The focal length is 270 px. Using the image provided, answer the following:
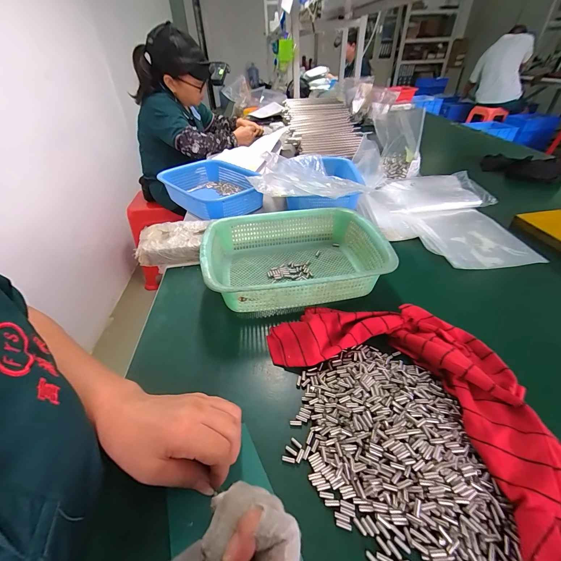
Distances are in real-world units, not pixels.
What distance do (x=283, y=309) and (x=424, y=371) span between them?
211 millimetres

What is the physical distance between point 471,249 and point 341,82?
1.331m

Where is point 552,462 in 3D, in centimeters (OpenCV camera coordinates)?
(23.7, 15.8, 23.9)

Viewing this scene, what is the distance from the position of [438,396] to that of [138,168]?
1.822 metres

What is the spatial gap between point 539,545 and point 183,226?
63.6 cm

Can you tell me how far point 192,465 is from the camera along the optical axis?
25.5cm

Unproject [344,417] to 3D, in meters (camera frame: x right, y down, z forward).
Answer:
(0.069, 0.150, 0.300)

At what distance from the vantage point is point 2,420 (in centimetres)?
15.9

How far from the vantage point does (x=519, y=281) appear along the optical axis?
517mm

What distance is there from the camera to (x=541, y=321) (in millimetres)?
528

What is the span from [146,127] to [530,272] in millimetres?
1296

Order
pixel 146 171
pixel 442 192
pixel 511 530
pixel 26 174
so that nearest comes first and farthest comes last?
pixel 511 530
pixel 442 192
pixel 146 171
pixel 26 174

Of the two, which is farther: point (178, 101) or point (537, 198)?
point (178, 101)

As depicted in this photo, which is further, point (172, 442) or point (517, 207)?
point (517, 207)

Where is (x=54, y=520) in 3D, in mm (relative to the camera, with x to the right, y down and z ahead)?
(-139, 147, 169)

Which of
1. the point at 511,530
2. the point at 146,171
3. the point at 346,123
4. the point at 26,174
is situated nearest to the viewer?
the point at 511,530

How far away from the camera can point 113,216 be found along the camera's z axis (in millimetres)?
1599

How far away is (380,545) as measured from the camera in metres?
0.230

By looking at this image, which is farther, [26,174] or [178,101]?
[26,174]

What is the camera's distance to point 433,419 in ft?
0.943

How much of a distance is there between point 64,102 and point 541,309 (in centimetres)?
209.3

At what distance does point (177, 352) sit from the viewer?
39.0 centimetres

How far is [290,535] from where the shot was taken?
16.2 centimetres
